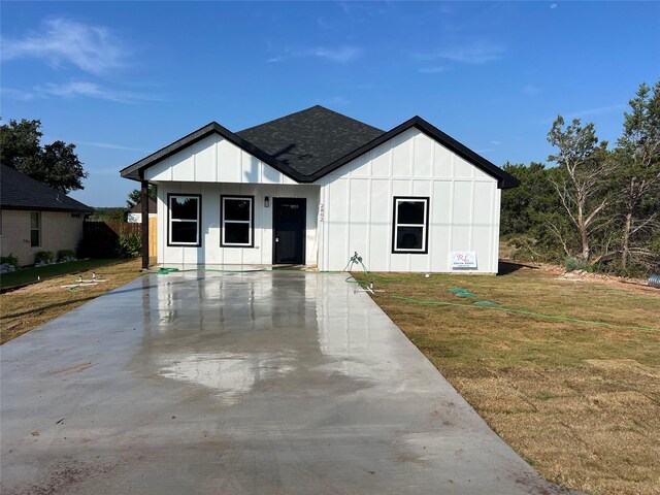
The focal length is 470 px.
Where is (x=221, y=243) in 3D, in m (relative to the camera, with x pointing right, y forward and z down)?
(-3.55, 15.34, -0.12)

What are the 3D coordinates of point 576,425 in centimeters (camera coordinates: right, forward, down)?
(204, 389, 147)

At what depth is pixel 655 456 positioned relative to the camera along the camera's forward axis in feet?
11.2

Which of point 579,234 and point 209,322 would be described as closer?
point 209,322

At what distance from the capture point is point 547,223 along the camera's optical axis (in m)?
19.8

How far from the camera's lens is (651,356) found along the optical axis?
5.99 metres

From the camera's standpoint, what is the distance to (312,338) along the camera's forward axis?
21.5ft

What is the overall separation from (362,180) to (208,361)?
30.9ft

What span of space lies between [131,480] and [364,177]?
1172cm

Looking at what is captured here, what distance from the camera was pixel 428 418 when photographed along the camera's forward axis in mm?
4047

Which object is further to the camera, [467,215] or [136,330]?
[467,215]

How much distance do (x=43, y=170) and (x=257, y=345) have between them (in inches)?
1657

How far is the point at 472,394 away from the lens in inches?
179

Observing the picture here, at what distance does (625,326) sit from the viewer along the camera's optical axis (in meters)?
7.68

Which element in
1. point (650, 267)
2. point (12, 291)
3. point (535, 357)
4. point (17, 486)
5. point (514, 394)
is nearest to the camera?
point (17, 486)

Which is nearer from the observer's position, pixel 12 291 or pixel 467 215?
pixel 12 291

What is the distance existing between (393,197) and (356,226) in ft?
4.61

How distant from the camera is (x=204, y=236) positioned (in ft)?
50.0

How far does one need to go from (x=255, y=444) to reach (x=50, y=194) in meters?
20.7

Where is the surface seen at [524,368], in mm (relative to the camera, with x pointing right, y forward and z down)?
(2207, 5344, 1375)

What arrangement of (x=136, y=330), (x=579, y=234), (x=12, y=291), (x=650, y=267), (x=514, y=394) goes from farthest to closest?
(x=579, y=234) → (x=650, y=267) → (x=12, y=291) → (x=136, y=330) → (x=514, y=394)

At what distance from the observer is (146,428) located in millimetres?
3787

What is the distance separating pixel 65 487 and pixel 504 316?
23.3ft
